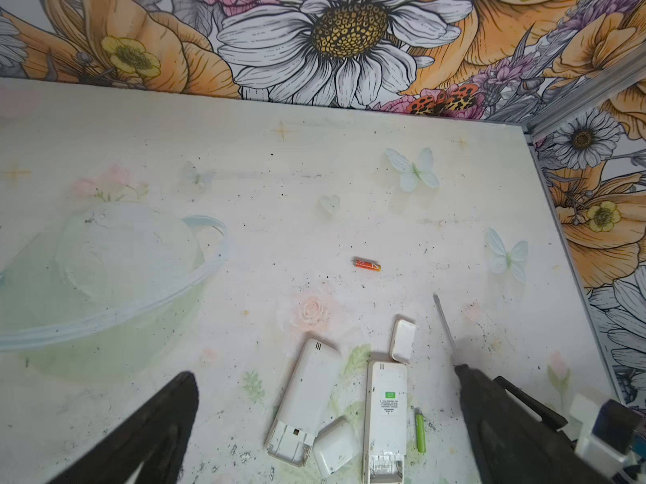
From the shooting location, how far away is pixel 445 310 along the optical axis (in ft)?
1.468

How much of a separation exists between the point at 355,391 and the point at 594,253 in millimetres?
627

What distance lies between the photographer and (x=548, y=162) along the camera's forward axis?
0.662 meters

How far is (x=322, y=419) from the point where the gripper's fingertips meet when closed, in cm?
29.9

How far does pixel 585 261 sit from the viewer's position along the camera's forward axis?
0.611 meters

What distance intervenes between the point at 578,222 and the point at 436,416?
0.556m

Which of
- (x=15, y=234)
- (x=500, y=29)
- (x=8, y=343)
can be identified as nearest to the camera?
(x=8, y=343)

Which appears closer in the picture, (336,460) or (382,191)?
(336,460)

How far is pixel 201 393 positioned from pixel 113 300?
143mm

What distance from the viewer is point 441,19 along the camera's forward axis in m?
0.366

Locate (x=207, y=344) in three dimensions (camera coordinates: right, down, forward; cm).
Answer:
(-14.0, 11.7, 34.1)

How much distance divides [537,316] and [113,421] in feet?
2.150

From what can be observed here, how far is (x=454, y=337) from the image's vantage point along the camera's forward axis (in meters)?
0.440

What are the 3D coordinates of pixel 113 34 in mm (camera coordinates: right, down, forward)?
(-252, -233, 327)

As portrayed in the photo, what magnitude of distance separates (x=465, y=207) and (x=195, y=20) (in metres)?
0.505

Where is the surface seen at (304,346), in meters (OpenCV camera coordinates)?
(-0.024, 0.130, 0.368)

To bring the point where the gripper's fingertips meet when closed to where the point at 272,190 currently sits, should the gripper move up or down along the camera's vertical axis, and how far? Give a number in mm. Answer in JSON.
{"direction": "up", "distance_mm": 121}

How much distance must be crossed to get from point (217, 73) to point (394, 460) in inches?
21.90

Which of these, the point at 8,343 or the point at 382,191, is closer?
the point at 8,343

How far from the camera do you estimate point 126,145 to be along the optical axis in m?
0.369

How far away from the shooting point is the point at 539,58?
1.526ft

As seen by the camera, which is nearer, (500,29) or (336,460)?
(336,460)

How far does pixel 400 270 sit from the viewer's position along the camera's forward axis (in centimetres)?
44.1

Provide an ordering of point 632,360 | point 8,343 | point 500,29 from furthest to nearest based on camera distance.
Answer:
point 632,360, point 500,29, point 8,343

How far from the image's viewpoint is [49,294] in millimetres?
310

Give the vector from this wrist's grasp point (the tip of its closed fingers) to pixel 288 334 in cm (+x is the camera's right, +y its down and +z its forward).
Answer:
(-4.8, 6.8, 27.5)

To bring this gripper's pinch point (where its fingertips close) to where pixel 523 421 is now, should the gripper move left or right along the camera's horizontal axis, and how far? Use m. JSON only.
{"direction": "right", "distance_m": 0.050}
